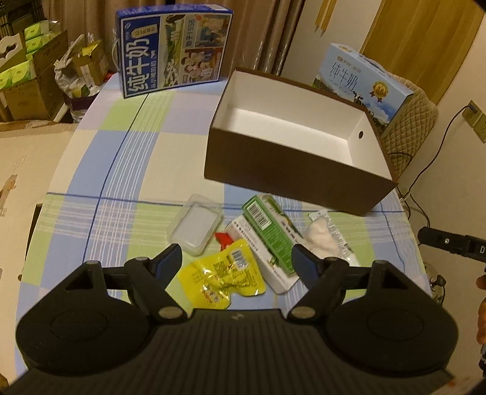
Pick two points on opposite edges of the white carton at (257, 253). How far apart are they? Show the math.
Actual size ≈ 12.6 cm
Endpoints: (230, 222), (290, 289)
Size in pixels = √((290 - 230)² + (289 - 222)²) = 90 px
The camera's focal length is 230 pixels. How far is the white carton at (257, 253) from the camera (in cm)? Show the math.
Depth = focal length × actual size / size in pixels = 230 × 12.6 / 90 = 32.2 cm
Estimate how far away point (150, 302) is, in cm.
6.4
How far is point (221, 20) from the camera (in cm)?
43.8
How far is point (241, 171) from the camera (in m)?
0.371
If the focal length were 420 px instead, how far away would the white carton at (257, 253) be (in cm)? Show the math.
Depth = focal length × actual size / size in pixels = 420 × 12.6 / 90 = 58.8 cm
